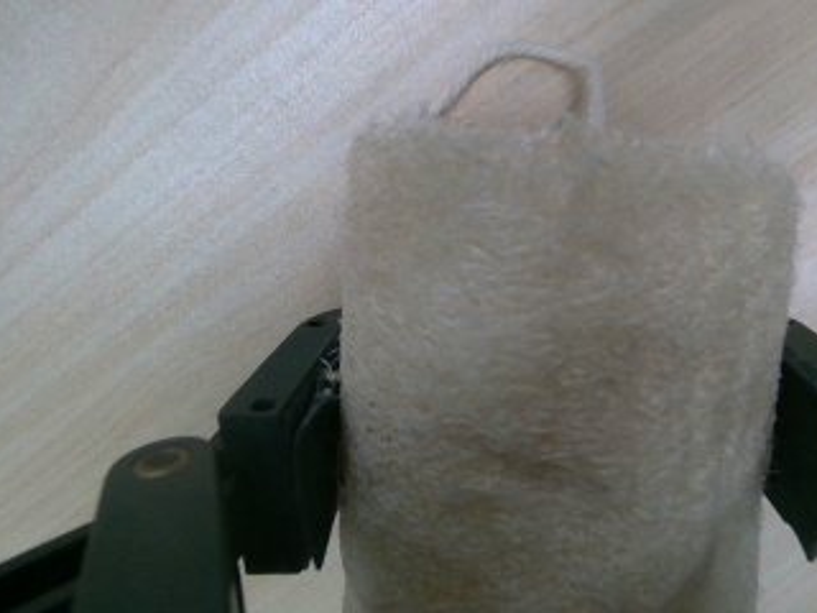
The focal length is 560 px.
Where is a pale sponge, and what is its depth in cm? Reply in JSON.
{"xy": [568, 264], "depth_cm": 6.2}
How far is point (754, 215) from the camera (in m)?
0.063
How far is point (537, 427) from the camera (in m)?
0.066
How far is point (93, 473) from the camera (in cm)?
11.3
